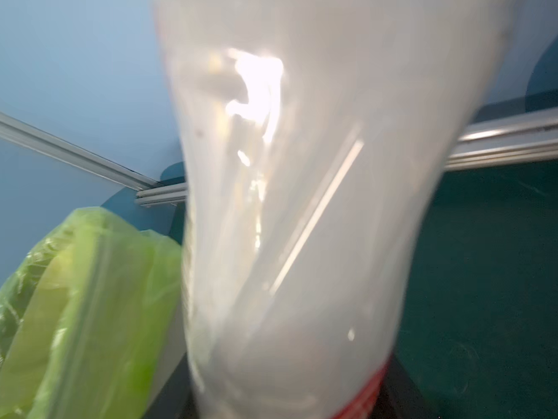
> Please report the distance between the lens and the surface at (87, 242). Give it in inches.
Its depth is about 7.6in.
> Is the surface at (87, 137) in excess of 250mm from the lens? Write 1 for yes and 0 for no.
1
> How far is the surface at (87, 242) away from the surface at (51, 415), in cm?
Around 8.6cm, point to point.
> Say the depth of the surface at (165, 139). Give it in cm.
I'd say 49.0cm.
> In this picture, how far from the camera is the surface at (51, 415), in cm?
Roughly 15.8cm.
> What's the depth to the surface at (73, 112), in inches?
Close to 17.9in.
